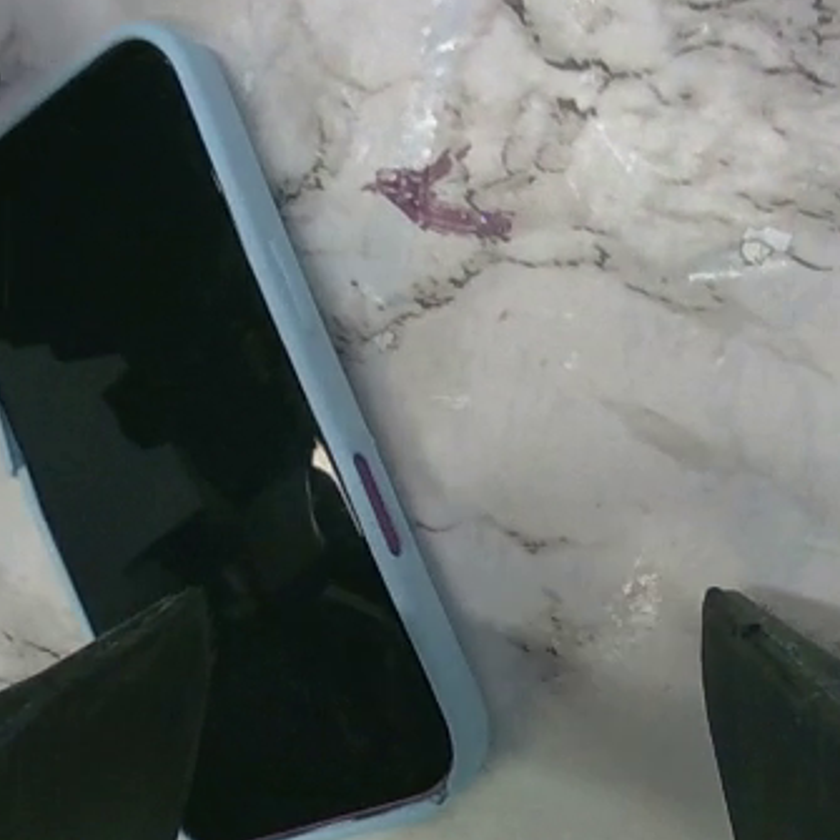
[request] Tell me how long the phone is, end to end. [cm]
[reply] Approximately 14.9 centimetres
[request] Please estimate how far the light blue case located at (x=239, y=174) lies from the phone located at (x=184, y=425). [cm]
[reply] Approximately 4.6 centimetres
